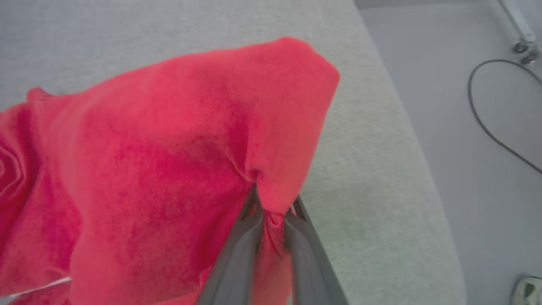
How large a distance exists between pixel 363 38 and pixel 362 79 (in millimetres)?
51

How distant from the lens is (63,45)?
0.185m

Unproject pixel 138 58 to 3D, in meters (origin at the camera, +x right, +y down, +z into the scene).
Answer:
(-0.120, -0.084, 0.186)

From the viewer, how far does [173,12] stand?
0.684 feet

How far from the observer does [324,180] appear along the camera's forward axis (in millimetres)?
179

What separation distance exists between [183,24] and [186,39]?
0.021m

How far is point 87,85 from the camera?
0.567ft

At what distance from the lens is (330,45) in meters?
0.209

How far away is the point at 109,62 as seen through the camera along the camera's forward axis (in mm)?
182

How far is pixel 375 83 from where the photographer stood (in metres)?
0.205

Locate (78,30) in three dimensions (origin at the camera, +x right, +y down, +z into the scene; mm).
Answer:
(-187, -118, 193)

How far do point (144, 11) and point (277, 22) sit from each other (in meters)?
0.136

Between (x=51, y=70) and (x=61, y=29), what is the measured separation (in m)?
0.053

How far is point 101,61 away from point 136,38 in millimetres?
38

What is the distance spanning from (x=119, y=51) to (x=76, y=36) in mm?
51

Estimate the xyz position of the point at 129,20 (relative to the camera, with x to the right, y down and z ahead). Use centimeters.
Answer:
(-14.0, -13.1, 20.1)

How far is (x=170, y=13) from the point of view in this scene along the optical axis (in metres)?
0.208

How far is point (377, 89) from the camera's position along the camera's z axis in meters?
0.204
